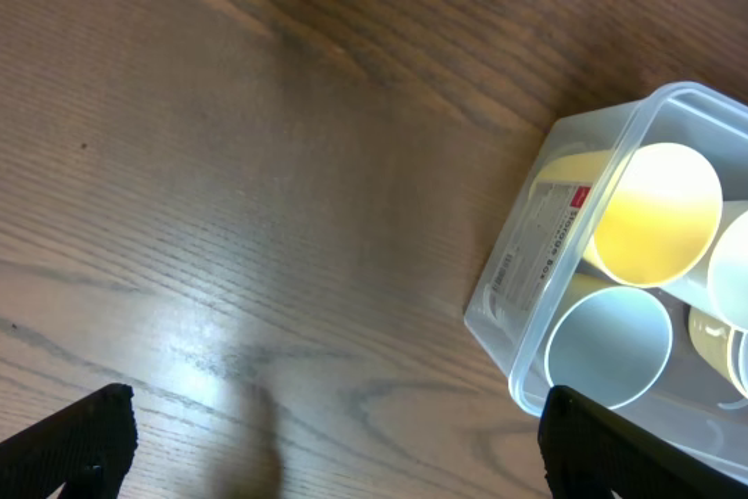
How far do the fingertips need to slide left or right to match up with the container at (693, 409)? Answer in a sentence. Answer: To be in line with the container at (693, 409), the fingertips should slide 30.7 cm to the right.
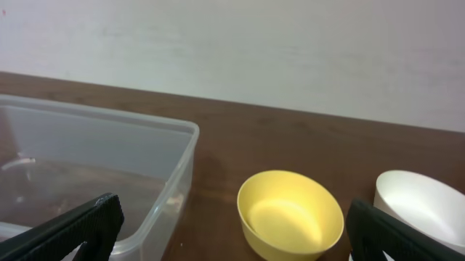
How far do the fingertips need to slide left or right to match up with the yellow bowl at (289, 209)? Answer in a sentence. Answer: To be in line with the yellow bowl at (289, 209), the fingertips should slide 7.8 cm to the right.
